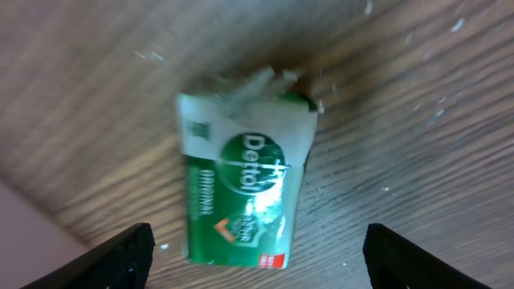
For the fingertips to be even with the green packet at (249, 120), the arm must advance 23 mm.
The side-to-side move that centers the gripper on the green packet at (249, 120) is 2 mm left.
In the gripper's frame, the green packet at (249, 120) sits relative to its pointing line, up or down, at 37 mm up.
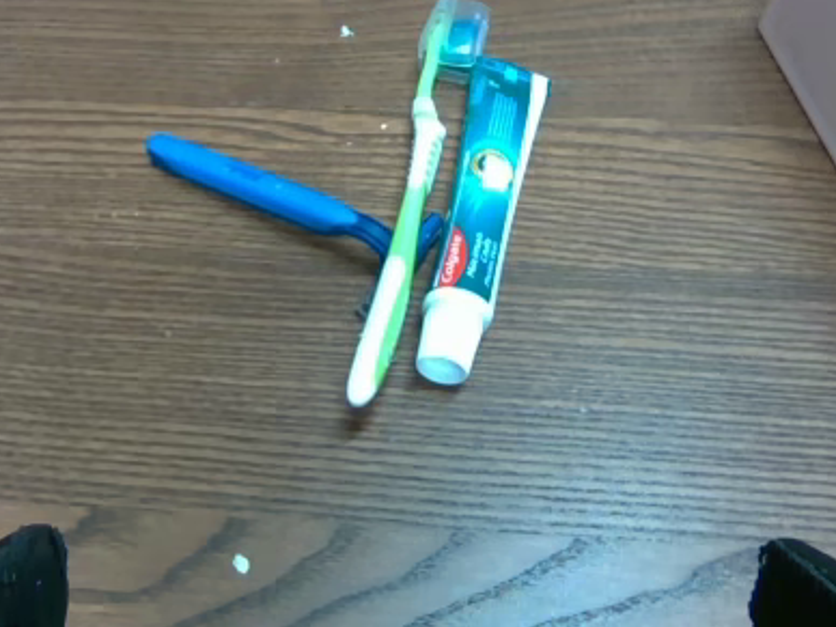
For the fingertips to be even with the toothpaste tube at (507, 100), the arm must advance 196 mm.
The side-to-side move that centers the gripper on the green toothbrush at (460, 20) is 18 mm right.
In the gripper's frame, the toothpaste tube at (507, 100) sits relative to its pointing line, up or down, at 30 mm up.
